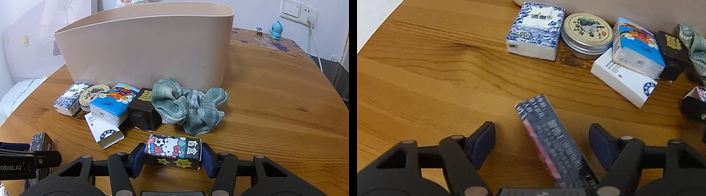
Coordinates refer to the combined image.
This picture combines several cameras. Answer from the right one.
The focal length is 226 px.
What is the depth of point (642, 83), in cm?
19.0
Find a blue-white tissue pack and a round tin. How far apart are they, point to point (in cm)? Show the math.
Blue-white tissue pack: pixel (535, 30), depth ~ 20.8 cm
Round tin: pixel (587, 34), depth ~ 21.4 cm
Offset in the image plane ~ 5.0 cm
Depth offset = 21.4 - 20.8 = 0.6 cm
Straight-line distance = sqrt(offset in the image plane**2 + depth offset**2) = sqrt(5.0**2 + 0.6**2) = 5.0 cm
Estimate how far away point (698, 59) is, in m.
0.187
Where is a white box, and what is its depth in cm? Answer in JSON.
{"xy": [622, 79], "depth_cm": 19.0}
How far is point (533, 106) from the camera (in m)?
0.157
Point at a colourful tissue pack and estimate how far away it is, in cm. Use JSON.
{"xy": [637, 48], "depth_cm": 18.7}
